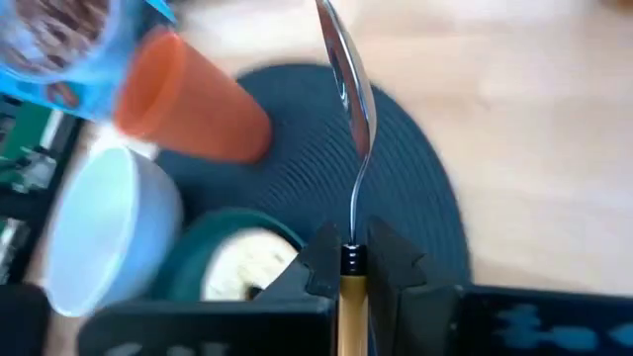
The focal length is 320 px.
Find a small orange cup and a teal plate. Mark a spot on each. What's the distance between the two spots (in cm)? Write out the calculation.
Small orange cup: at (188, 110), depth ≈ 21.6 cm
Teal plate: at (219, 223), depth ≈ 25.7 cm
Gap across the image ≈ 8.3 cm
Depth gap = 25.7 - 21.6 = 4.1 cm
Total distance = √(gap across the image² + depth gap²) = √(8.3² + 4.1²) = 9.3 cm
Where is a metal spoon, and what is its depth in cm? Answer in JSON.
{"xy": [352, 82], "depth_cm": 10.5}
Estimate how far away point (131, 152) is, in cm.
27.6
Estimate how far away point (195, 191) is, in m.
0.326
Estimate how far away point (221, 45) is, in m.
0.376
